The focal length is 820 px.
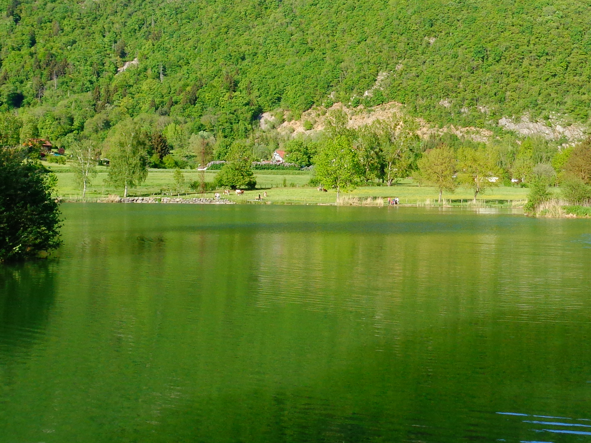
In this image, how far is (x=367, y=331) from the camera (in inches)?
790

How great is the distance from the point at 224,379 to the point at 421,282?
1594 centimetres

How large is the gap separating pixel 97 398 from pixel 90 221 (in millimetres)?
55613

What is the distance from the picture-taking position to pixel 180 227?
6043 cm

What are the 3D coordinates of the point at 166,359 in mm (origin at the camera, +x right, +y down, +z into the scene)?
(-2568, 2755, 16783)

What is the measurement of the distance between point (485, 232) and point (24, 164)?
103 ft

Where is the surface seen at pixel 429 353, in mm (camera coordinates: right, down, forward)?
(2835, 2784, 17328)

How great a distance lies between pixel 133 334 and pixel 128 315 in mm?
2784

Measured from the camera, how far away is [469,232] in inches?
2189

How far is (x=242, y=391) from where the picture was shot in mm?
14236

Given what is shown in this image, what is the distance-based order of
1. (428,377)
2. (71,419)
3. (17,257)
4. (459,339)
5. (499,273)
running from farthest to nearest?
(17,257)
(499,273)
(459,339)
(428,377)
(71,419)

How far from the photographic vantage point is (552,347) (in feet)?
58.3

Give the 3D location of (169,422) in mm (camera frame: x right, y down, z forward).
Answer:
(-1848, 2958, 12358)

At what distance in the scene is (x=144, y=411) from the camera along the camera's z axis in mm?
13014

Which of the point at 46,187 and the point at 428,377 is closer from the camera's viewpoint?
the point at 428,377

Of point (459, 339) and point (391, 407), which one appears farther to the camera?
point (459, 339)

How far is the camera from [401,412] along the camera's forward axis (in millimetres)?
12787

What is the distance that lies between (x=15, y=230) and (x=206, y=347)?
22.5m

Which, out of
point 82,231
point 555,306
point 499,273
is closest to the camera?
point 555,306

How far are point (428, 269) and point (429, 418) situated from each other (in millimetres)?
21769

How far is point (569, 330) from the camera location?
19834 millimetres

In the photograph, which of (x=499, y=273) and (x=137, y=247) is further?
(x=137, y=247)

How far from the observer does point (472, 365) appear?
16.1 m
